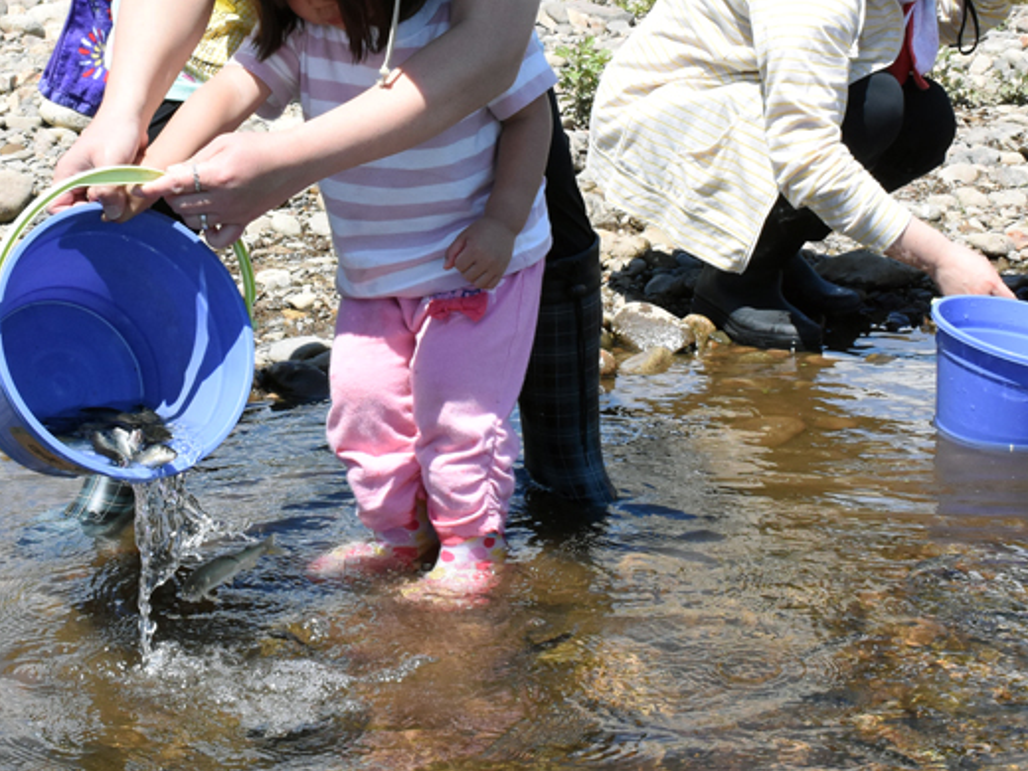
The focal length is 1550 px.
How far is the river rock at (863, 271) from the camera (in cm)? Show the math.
Edges: (816, 260), (923, 279)
Real size ≈ 31.0 cm
Size in pixels = √((923 - 816)² + (279 - 260)²) = 109 px
Depth = focal length · real size / size in pixels = 1550 · 31.0 / 109 = 440.8 cm
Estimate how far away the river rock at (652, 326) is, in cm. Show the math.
Edges: (617, 309), (684, 349)
Real size ≈ 20.0 cm
Size in pixels = √((684 - 617)² + (349 - 309)²) = 78 px
Depth = focal length · real size / size in pixels = 1550 · 20.0 / 78 = 397.4 cm
